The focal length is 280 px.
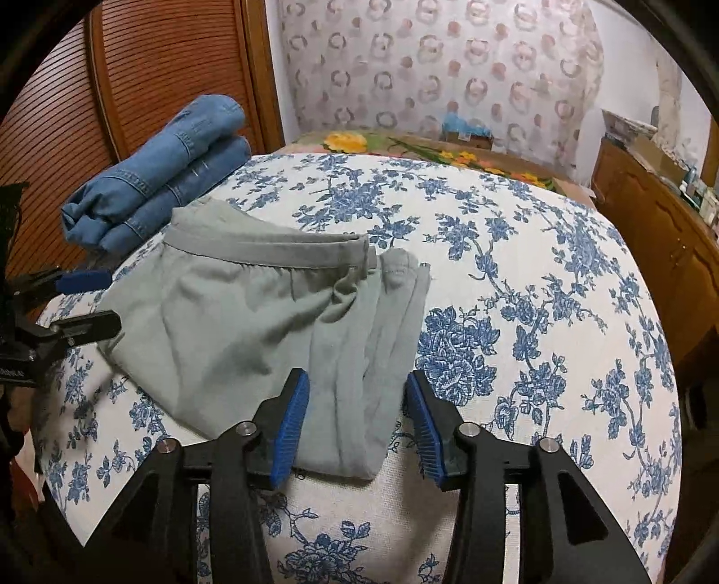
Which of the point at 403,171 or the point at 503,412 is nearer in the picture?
the point at 503,412

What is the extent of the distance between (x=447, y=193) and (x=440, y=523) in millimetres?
274

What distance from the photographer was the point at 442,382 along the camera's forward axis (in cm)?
13.7

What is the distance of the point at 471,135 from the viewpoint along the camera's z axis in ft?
4.413

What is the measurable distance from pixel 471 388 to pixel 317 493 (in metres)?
0.091

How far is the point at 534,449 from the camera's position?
0.067m

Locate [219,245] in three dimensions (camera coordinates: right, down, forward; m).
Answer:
(-0.093, -0.044, 0.174)

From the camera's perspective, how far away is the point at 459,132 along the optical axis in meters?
1.358

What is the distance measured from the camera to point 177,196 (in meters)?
0.252

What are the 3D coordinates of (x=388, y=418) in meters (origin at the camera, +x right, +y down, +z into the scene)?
(0.014, 0.049, 0.123)

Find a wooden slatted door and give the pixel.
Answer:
(157,90)

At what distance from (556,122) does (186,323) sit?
2.056 meters

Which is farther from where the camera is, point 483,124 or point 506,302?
point 483,124

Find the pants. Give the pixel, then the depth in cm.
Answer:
[225,324], 14.3 cm

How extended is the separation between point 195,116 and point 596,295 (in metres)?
0.479

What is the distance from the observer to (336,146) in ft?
3.457

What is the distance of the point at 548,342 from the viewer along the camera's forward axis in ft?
0.482

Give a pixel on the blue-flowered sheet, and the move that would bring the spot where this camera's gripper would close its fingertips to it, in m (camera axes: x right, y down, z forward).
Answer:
[517,292], offset (0.110, -0.048, 0.045)

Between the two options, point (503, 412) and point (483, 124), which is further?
point (483, 124)

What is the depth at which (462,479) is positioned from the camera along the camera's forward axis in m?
0.065
